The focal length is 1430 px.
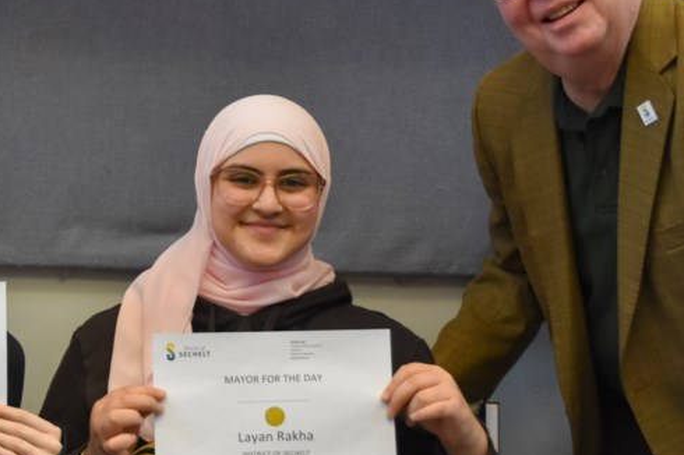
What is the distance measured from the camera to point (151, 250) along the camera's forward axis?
3220mm

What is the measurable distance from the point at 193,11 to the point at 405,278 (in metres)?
0.78

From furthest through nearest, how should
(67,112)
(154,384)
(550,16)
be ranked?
(67,112) → (550,16) → (154,384)

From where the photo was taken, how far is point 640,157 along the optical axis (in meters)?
2.60

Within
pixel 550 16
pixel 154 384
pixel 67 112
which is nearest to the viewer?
pixel 154 384

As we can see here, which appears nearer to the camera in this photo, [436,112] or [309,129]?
[309,129]

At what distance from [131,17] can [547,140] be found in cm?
102

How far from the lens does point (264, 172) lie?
261cm

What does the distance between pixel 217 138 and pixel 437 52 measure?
765mm

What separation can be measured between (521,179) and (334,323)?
458 mm

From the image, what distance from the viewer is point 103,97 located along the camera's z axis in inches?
126

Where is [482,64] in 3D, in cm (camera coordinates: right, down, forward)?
(32, -37, 329)

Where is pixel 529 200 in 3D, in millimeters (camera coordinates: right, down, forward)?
(358, -52, 2784)

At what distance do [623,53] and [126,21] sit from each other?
1.14 m

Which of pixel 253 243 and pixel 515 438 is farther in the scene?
pixel 515 438

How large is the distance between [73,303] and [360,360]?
4.18 feet

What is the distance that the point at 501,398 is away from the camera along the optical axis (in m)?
3.35

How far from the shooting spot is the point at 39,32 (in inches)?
125

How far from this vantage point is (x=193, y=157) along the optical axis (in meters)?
3.23

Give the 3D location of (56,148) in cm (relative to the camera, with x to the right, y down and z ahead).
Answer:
(-64, -18, 319)

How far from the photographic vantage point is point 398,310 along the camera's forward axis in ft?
10.9

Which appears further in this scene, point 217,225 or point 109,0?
point 109,0

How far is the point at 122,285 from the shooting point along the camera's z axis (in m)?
3.27
